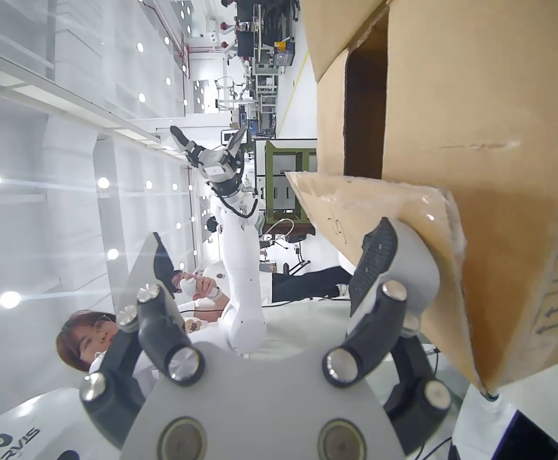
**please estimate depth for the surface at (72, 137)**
Maybe 3.274 m.

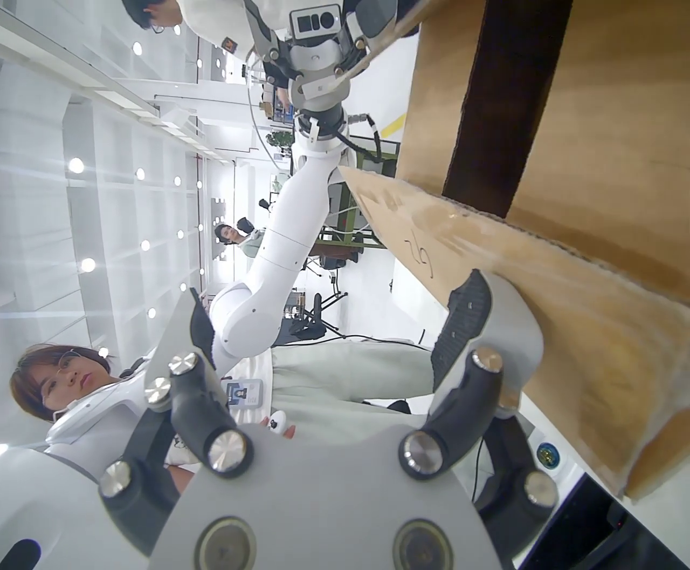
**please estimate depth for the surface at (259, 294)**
Maybe 0.416 m.

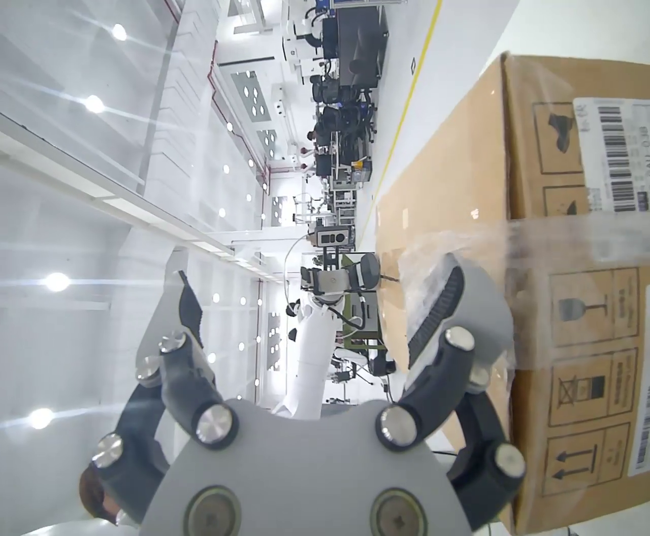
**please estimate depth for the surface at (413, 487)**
Maybe 0.046 m.

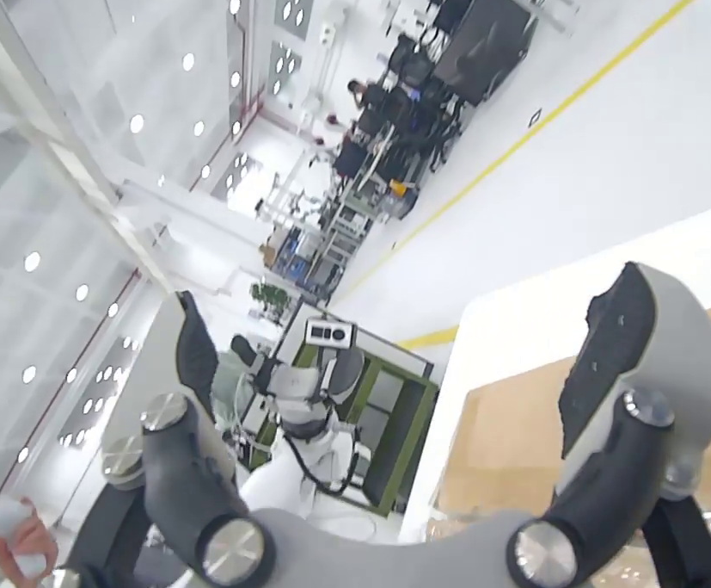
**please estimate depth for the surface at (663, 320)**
Maybe 0.072 m.

